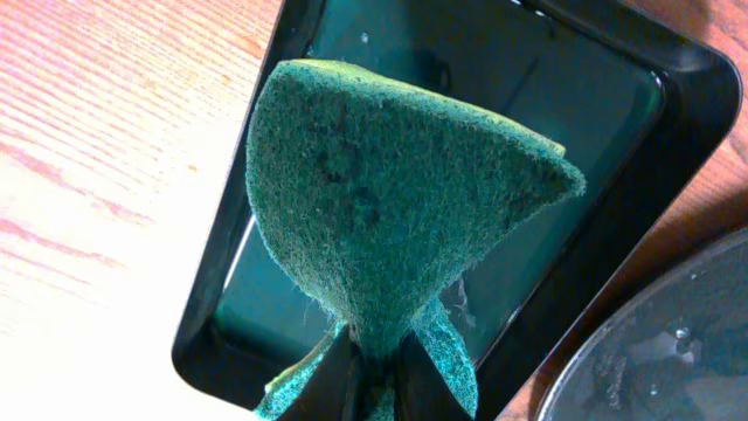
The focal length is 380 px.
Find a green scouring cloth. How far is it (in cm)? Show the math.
Location: (399, 176)
Edge pixels: (336, 316), (443, 97)
Span in pixels = √((443 - 336)² + (316 - 97)²) = 244 px
True span ≈ 5.2 cm
Depth = focal length × true span / span in pixels = 380 × 5.2 / 244 = 8.1 cm
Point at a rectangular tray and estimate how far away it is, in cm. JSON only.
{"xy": [596, 52], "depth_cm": 18.2}
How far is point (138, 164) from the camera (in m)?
0.220
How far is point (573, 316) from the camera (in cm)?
19.2
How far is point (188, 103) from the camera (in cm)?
20.6
